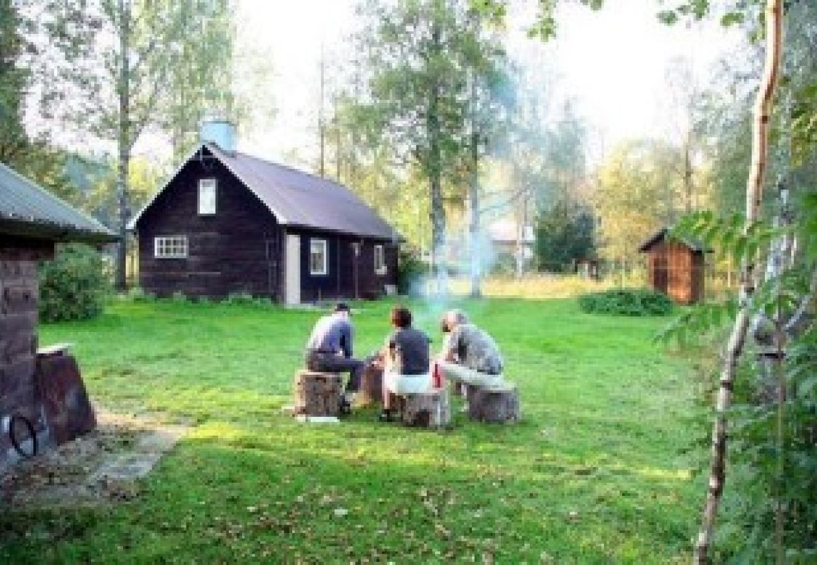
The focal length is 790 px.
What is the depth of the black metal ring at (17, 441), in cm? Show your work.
Edges: (19, 415), (26, 456)
Real size: about 35.9 cm
Apparent size = sqrt((26 - 19)^2 + (456 - 415)^2) = 42 px
Depth = focal length * real size / apparent size = 790 * 35.9 / 42 = 675.3 cm
